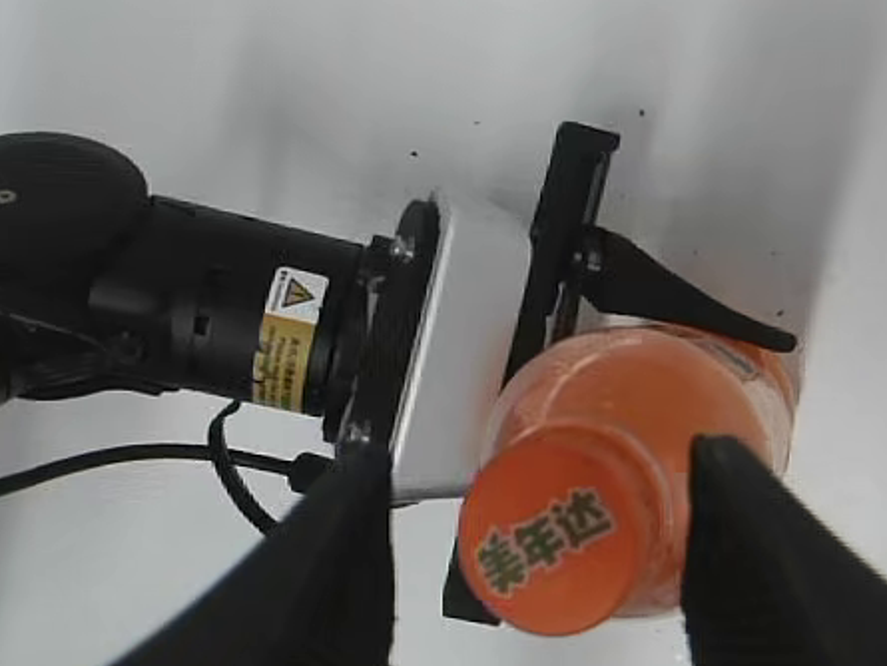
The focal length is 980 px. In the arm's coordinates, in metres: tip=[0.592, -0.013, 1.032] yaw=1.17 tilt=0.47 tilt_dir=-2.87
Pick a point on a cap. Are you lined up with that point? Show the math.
Cap: at (547, 555)
Spot straight below the gripper: (581, 476)
Gap right in the image ≈ -0.005 m
Gap up in the image ≈ -0.012 m
Image right, in the arm's axes = (cos(yaw), sin(yaw)) = (cos(1.17), sin(1.17)) = (0.390, 0.921)
Image up, in the arm's axes = (-sin(yaw), cos(yaw)) = (-0.921, 0.390)
Move = gap right × image right + gap up × image up = -0.005 × (0.390, 0.921) + (-0.012) × (-0.921, 0.390) = (0.009, -0.009) m
Target = tip + move = (0.592, -0.013) + (0.009, -0.009) = (0.601, -0.022) m
Distance to move = √(0.009² + (-0.009)²) = 0.013 m
Lined up (within 0.02 m)? 0.013 < 0.02, so yes
